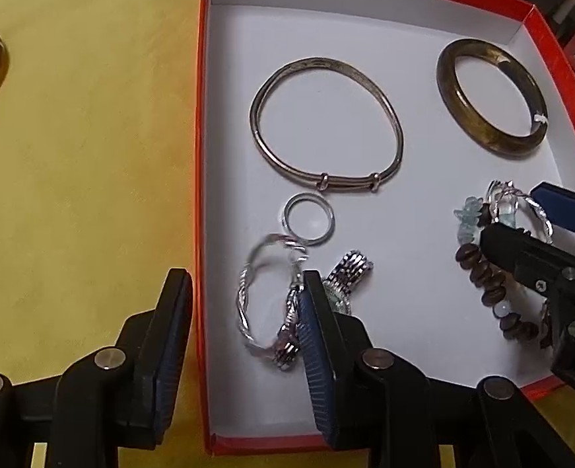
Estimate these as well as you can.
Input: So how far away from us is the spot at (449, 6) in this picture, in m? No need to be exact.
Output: About 0.20m
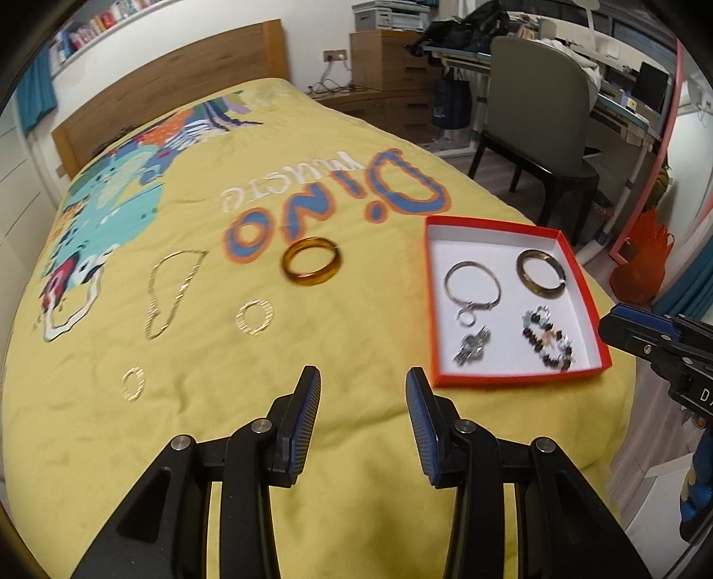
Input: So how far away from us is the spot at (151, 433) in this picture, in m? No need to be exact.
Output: About 0.20m
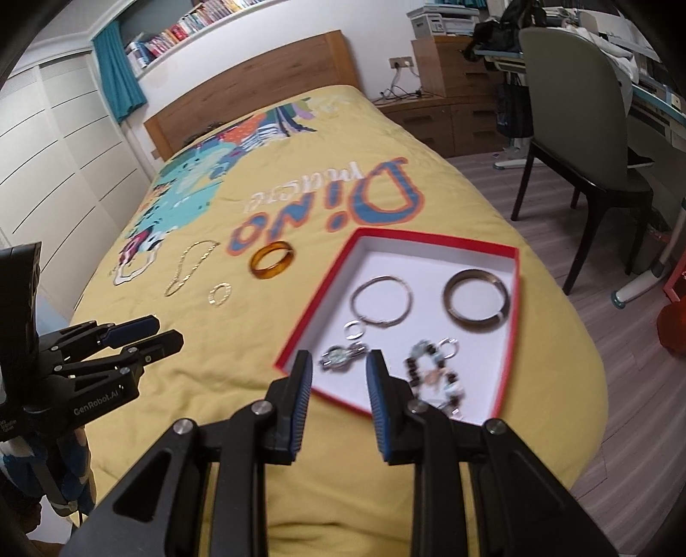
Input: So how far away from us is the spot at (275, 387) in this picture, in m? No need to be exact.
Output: About 0.09m
